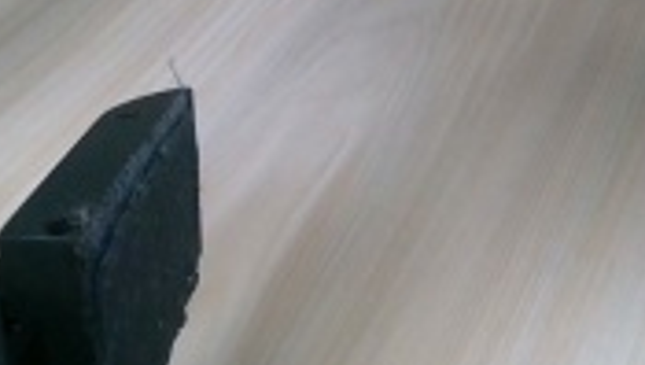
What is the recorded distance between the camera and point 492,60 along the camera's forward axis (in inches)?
13.01

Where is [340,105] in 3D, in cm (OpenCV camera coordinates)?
(0.8, -3.1, 31.5)

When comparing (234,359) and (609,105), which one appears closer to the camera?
(234,359)

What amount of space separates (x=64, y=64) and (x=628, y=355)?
23.4 cm

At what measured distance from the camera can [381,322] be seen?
0.274 m

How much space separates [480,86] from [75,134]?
0.522 ft

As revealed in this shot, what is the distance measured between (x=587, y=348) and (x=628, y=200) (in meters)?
0.063

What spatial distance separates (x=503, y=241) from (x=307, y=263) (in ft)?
0.234

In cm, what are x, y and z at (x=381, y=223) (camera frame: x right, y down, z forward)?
(2.2, 1.4, 29.1)

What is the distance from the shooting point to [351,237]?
0.944 ft

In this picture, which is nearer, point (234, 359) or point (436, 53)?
point (234, 359)

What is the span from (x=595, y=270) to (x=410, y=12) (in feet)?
0.434

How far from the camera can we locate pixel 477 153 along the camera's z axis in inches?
12.12

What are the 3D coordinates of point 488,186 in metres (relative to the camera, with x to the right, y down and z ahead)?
(0.063, 0.001, 0.302)

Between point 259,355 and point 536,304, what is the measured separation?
0.315 ft

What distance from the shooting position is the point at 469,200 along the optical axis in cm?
29.8

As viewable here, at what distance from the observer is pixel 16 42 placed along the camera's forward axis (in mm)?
321

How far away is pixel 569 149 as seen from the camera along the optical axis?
0.312m

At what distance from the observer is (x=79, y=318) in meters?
0.071

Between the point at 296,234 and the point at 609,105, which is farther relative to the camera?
the point at 609,105

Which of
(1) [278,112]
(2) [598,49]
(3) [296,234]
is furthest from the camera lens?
(2) [598,49]

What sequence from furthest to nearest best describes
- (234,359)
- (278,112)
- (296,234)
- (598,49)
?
(598,49) > (278,112) > (296,234) > (234,359)

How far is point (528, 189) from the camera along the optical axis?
302mm
